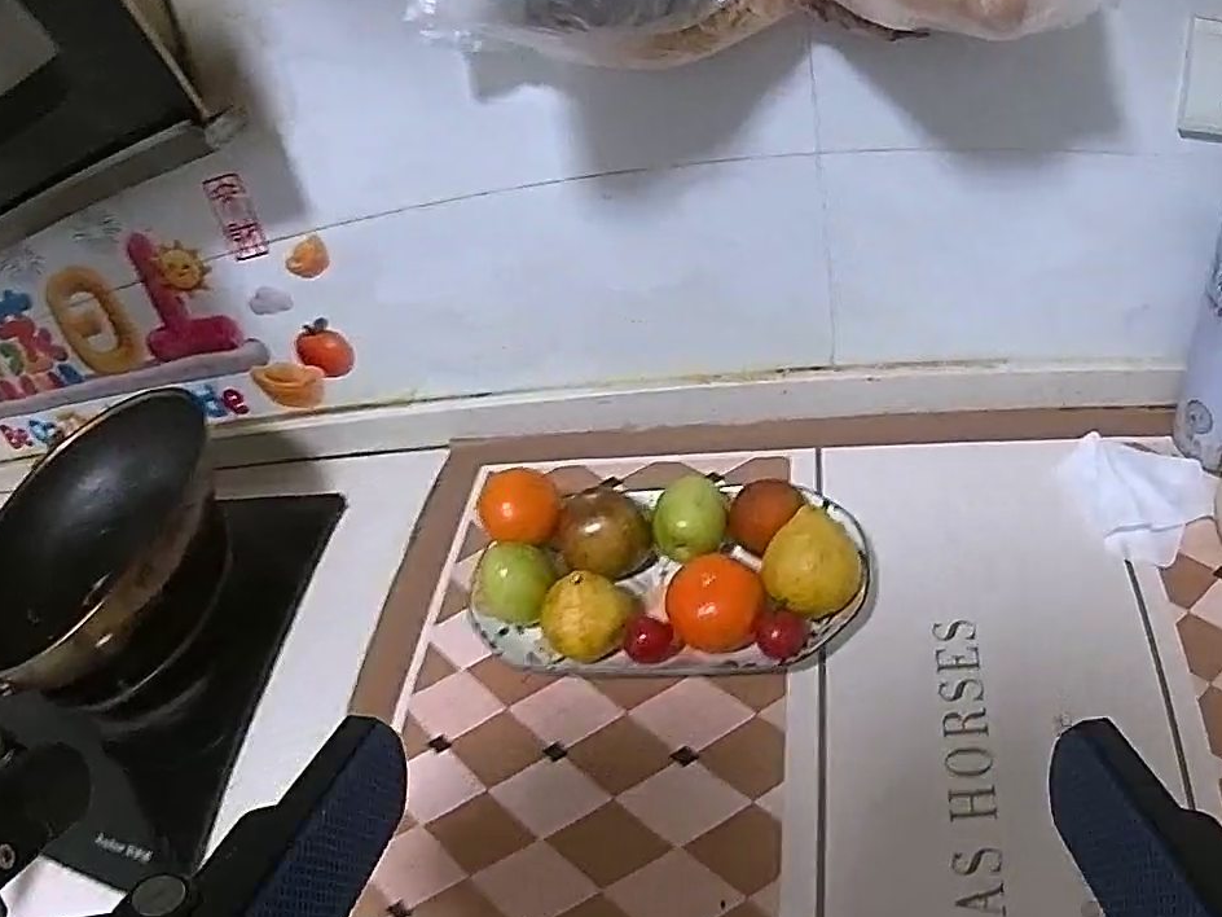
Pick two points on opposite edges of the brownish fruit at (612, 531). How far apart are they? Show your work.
Actual size ~ 6.2 cm
Edges: (561, 550), (646, 520)
Size in the image = sqrt((646 - 561)**2 + (550 - 520)**2) = 90 px
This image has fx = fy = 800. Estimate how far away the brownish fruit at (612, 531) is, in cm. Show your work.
Depth = focal length * actual size / size in the image = 800 * 6.2 / 90 = 55.1 cm
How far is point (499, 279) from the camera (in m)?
0.597
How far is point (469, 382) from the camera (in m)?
0.677
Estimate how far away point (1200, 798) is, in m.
0.395
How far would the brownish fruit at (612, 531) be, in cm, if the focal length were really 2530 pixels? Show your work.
Depth = focal length * actual size / size in the image = 2530 * 6.2 / 90 = 174.3 cm
